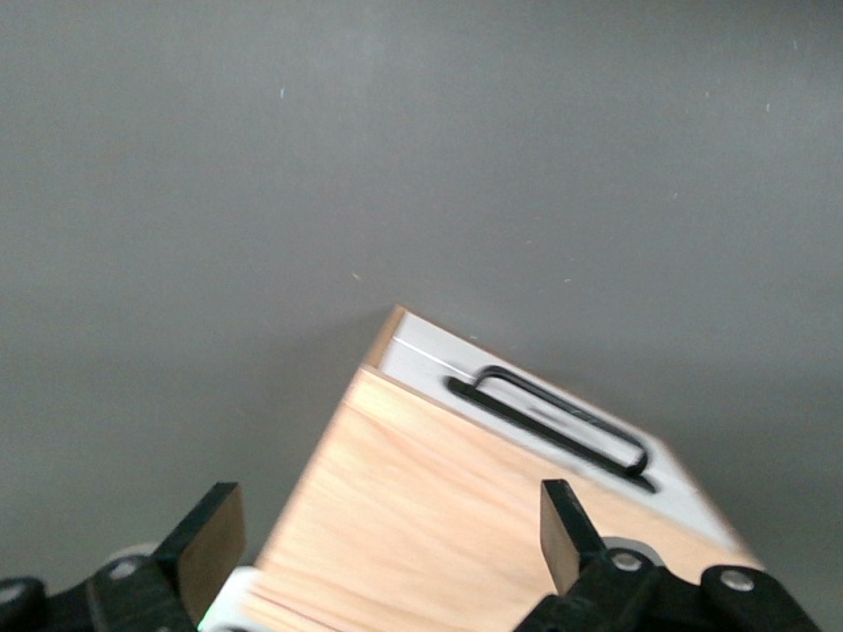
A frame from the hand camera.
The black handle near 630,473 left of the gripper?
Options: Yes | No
No

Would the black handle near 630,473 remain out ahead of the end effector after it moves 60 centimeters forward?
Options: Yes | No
No

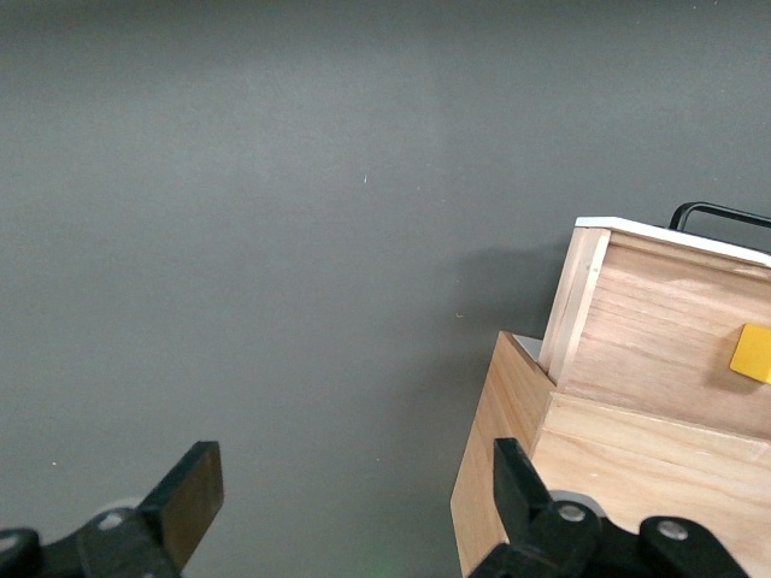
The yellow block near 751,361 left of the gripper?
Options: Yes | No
No

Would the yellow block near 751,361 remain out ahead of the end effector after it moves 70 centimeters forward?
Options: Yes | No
No

